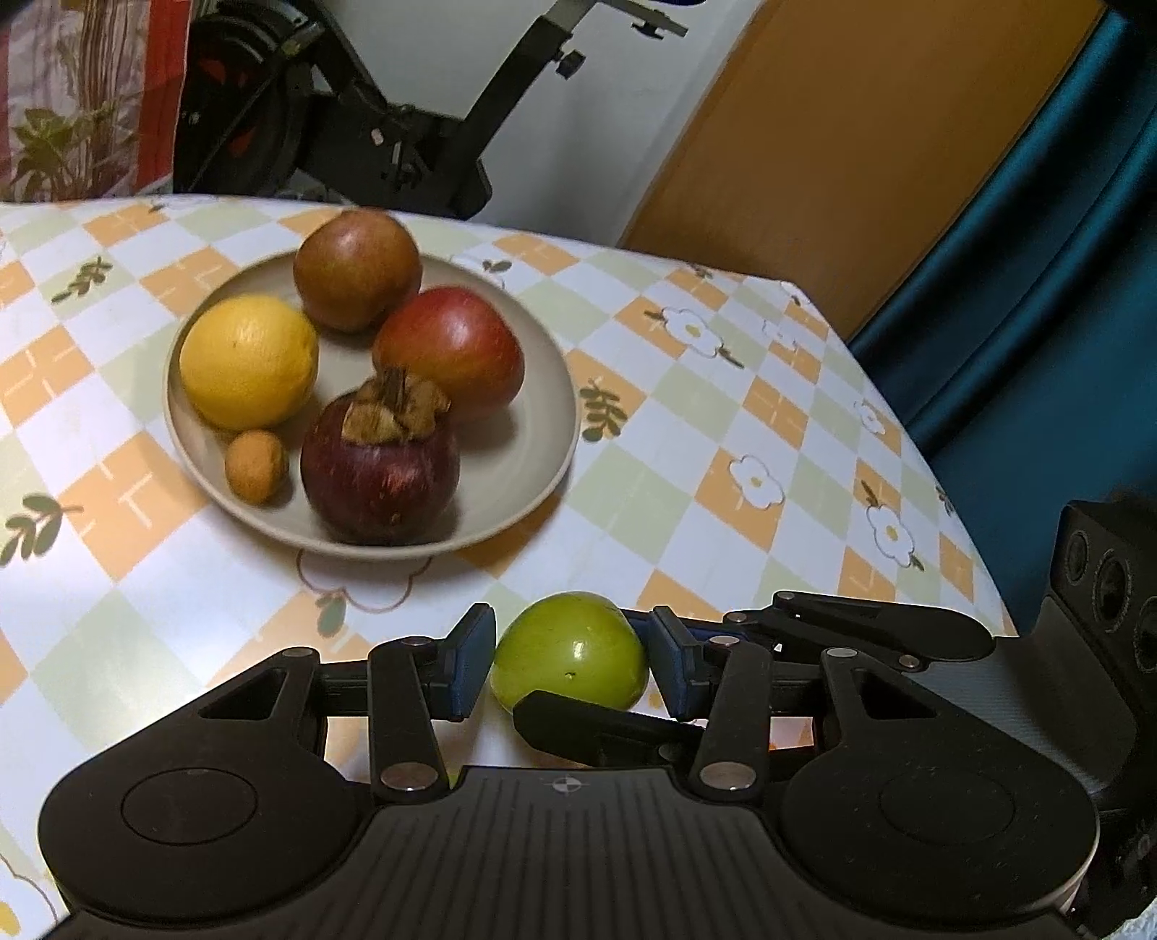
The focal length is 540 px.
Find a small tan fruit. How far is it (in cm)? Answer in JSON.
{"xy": [255, 467], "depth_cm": 17.2}
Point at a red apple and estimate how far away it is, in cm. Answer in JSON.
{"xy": [453, 351], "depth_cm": 20.8}
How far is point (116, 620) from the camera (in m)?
0.140
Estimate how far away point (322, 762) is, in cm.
6.1
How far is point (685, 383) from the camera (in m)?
0.350
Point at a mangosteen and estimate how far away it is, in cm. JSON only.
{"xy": [380, 471], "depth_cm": 16.5}
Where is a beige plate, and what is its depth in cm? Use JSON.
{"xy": [536, 463], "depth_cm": 24.5}
